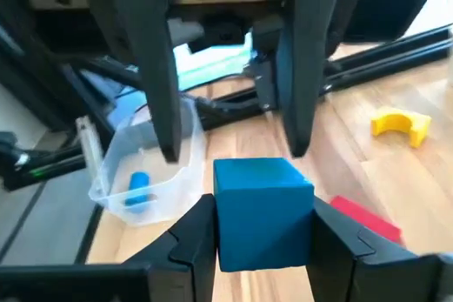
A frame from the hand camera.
the blue cube real width: 1.2 inches
the blue cube z-depth: 3.4 inches
